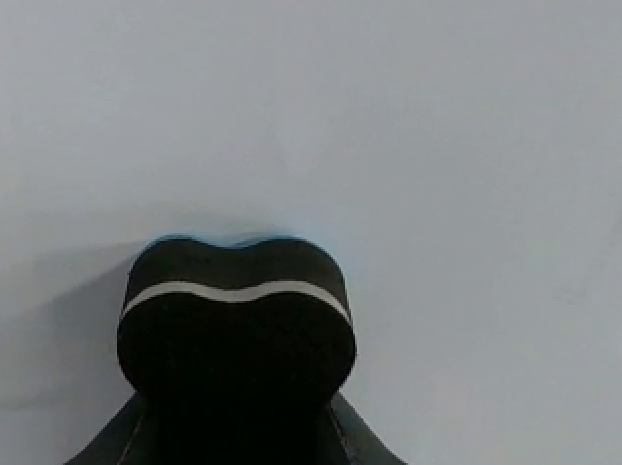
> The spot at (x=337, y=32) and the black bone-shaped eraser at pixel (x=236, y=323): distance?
approximately 2.0 inches
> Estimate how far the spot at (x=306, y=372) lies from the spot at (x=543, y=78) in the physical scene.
approximately 2.7 inches
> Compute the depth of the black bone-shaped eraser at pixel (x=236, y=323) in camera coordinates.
approximately 4.9 inches
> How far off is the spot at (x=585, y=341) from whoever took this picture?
approximately 6.9 inches
